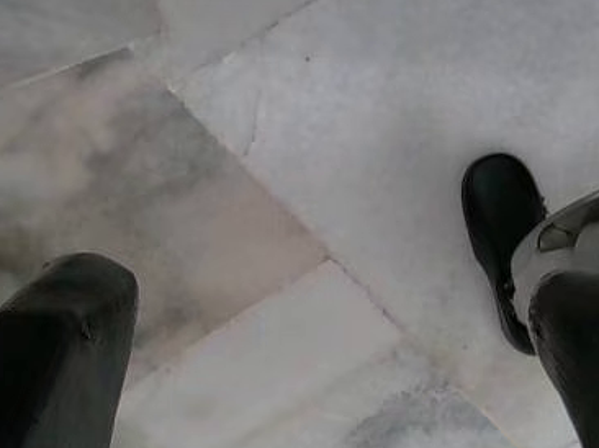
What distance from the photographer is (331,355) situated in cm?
67.0

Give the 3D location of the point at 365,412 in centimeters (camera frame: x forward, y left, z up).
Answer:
(67.4, -6.8, -19.5)

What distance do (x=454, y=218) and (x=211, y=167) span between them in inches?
9.52

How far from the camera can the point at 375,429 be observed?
2.215ft

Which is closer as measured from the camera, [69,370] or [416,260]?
[69,370]

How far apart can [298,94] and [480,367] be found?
321 millimetres

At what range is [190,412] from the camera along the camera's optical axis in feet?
2.314

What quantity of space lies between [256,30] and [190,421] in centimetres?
41.2

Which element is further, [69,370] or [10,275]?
[10,275]

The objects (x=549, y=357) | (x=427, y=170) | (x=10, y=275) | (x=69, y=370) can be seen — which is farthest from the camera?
(x=10, y=275)

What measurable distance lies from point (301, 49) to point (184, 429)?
0.417m

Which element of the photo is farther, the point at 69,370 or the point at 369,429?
the point at 369,429

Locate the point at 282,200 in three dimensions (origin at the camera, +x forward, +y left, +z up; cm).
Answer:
(65.2, 1.8, 2.3)

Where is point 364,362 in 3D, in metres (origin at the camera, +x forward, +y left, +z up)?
(0.665, -0.065, -0.140)

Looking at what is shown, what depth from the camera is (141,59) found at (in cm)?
65.5

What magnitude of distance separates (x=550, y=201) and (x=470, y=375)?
18.6 centimetres

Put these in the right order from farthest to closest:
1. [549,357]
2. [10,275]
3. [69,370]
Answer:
[10,275]
[549,357]
[69,370]

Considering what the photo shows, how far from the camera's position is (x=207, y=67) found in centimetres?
64.5

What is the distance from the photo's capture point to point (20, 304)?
0.250 feet

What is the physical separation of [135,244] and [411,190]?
289mm

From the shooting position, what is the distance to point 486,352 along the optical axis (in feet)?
2.114

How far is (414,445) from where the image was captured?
26.45 inches

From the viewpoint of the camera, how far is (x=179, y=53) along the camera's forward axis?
64.7 cm
